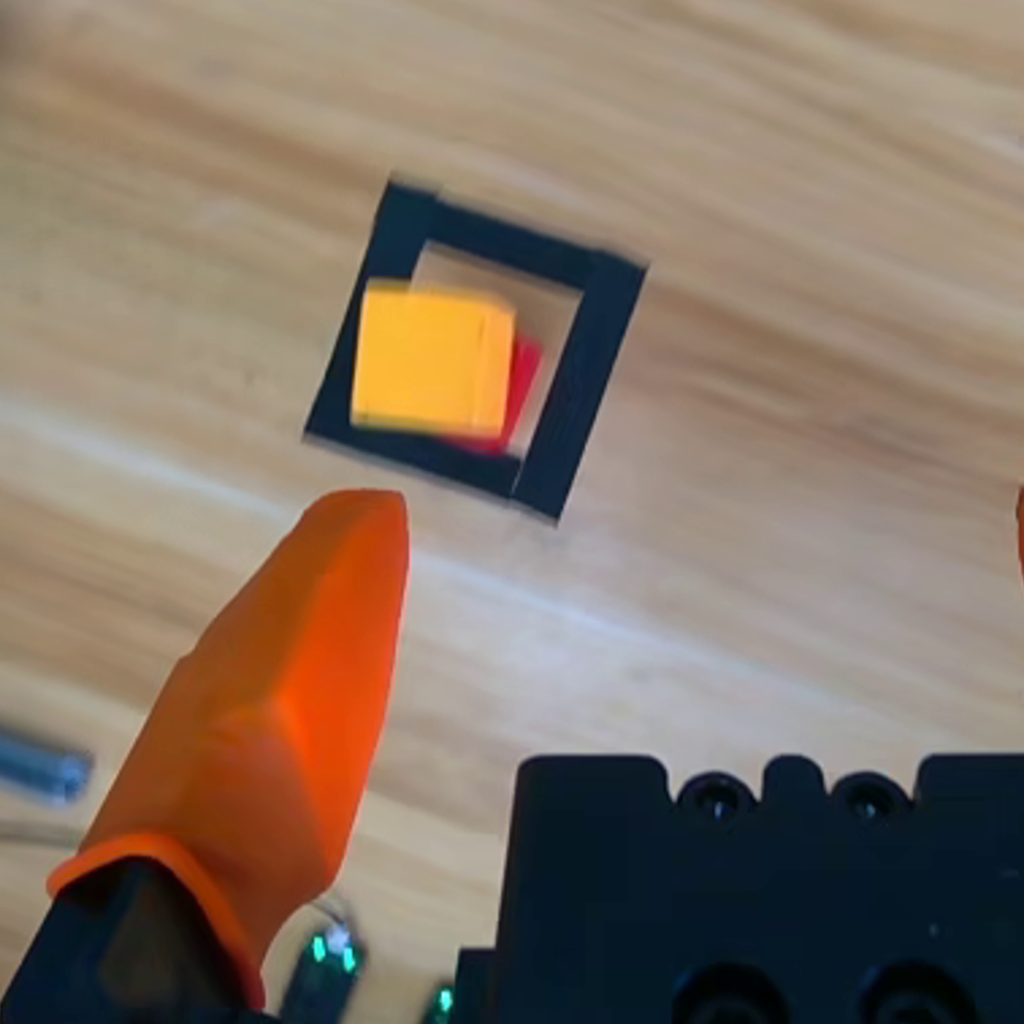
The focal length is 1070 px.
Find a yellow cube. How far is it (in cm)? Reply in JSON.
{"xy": [434, 348], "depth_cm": 31.6}
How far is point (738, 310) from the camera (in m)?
0.394
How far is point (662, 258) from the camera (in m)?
0.394
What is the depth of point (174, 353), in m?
0.397
